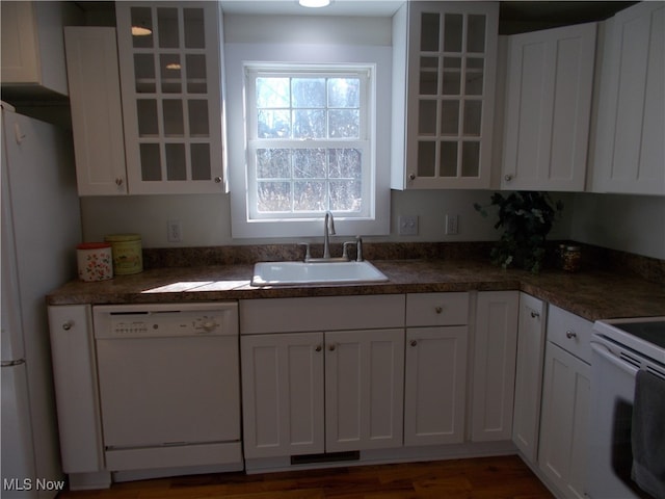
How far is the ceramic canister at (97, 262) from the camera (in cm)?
209.0
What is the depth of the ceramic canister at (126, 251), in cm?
224.2
